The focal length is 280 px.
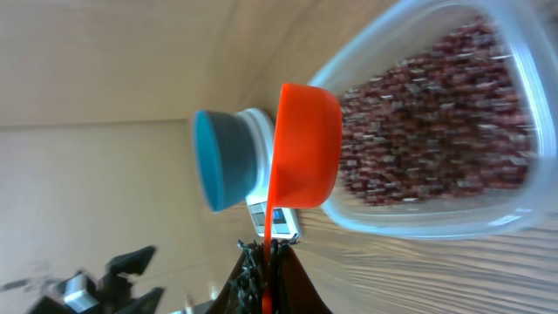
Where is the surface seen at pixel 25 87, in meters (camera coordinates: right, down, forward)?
(-0.634, -0.172, 0.708)

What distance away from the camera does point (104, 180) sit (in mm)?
1066

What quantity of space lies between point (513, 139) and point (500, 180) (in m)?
0.022

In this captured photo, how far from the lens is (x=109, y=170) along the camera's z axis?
107.5cm

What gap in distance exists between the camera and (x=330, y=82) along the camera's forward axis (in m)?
0.204

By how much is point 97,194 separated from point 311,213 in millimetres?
987

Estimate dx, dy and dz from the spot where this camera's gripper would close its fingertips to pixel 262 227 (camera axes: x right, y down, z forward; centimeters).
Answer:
(-2.5, 9.3, 41.4)

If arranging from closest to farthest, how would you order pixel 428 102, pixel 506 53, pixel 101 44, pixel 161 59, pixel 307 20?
1. pixel 506 53
2. pixel 428 102
3. pixel 307 20
4. pixel 101 44
5. pixel 161 59

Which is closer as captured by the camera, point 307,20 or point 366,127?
point 366,127

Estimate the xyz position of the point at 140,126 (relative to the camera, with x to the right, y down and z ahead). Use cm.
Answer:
(-54.6, -12.0, 113.2)

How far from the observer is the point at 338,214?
208 mm

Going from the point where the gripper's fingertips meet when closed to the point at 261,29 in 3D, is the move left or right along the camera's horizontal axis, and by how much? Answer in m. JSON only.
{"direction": "left", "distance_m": 0.025}

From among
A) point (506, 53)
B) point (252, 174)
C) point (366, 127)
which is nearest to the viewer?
point (506, 53)

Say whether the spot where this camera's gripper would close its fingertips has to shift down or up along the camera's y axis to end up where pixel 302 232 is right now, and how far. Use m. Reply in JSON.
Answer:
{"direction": "down", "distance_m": 0.077}

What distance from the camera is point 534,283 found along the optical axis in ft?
0.545

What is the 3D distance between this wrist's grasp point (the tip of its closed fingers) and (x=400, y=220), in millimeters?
101

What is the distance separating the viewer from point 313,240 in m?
0.387

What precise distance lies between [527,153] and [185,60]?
72.3 cm

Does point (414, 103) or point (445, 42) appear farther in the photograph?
point (414, 103)

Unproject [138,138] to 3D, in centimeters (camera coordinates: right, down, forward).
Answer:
(-55.3, -7.0, 112.6)

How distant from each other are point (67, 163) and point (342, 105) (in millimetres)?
1137

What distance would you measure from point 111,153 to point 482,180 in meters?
1.194

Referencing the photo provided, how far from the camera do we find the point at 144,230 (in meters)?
1.114

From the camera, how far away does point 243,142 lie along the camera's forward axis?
412 mm

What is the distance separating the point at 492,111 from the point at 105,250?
123.5 centimetres

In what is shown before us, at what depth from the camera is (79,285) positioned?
0.433 meters

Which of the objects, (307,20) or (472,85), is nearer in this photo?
(472,85)
